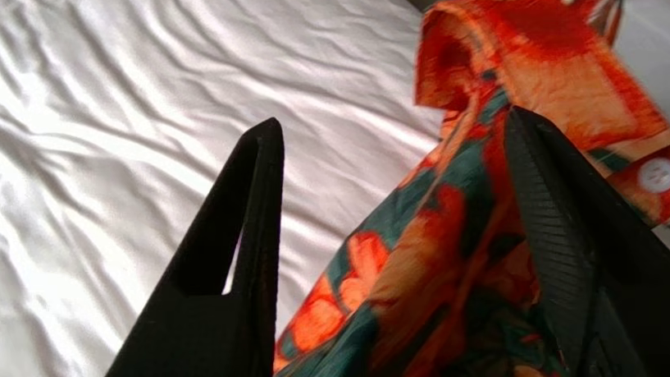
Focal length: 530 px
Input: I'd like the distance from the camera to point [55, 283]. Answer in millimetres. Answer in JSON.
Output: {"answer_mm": 461}
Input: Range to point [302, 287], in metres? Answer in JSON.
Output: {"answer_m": 0.496}
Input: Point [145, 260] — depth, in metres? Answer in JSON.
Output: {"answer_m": 0.484}
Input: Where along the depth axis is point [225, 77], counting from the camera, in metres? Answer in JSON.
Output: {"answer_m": 0.634}
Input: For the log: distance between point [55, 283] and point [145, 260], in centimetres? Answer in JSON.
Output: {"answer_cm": 7.3}
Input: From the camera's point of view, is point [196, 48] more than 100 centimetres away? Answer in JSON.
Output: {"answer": false}
